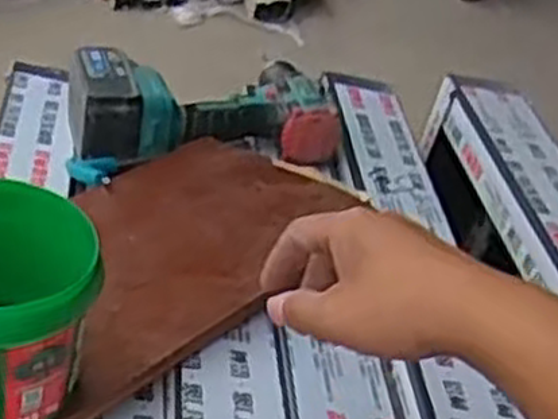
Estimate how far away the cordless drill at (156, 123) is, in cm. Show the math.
Endpoints: (70, 122), (341, 122)
Physical size ≈ 24.8 cm
Apparent size = 341 - 70 = 271 px
Focal length ≈ 970 px
Depth = focal length · physical size / apparent size = 970 · 24.8 / 271 = 88.8 cm
